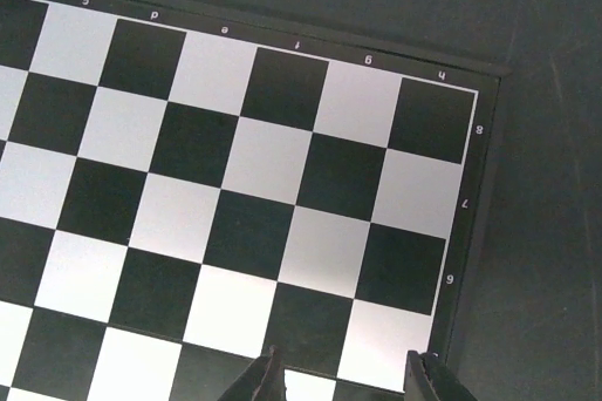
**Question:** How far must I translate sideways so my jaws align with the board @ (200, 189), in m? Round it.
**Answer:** left by 0.06 m

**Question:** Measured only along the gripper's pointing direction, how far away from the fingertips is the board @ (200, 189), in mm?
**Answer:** approx. 103 mm

